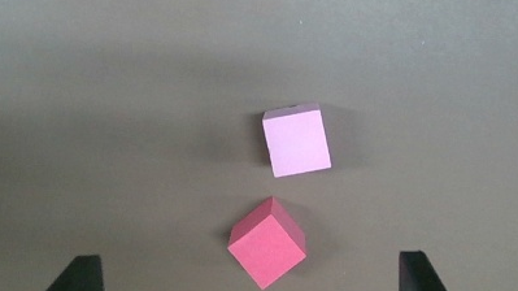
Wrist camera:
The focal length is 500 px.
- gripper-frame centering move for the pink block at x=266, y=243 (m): left by 0.006; down by 0.152
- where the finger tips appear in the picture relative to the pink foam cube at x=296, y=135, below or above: below
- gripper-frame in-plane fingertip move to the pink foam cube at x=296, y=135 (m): right by 0.025; down by 0.040
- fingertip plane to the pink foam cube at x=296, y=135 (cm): 34.1
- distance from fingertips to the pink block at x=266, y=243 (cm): 37.0
